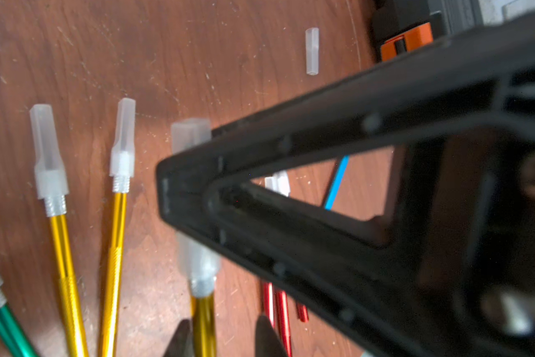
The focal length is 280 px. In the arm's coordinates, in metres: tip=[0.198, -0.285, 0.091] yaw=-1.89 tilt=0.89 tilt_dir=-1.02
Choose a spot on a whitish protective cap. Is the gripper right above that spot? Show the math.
Whitish protective cap: pixel (50, 169)
Going straight down, the gripper lands at: (215, 320)
Error right in the picture ≈ -0.048 m
Error up in the picture ≈ 0.055 m
Picture right, in the arm's axes = (cos(yaw), sin(yaw)) = (cos(-1.89), sin(-1.89)) = (-0.314, -0.949)
Picture up, in the arm's axes = (-sin(yaw), cos(yaw)) = (0.949, -0.314)
Move = error right × picture right + error up × picture up = -0.048 × (-0.314, -0.949) + 0.055 × (0.949, -0.314) = (0.067, 0.028) m
New position = tip + move = (0.198, -0.285) + (0.067, 0.028) = (0.265, -0.257) m
Distance to move = √(0.067² + 0.028²) = 0.073 m
Lined up (within 0.02 m)? 0.073 ≥ 0.02, so no
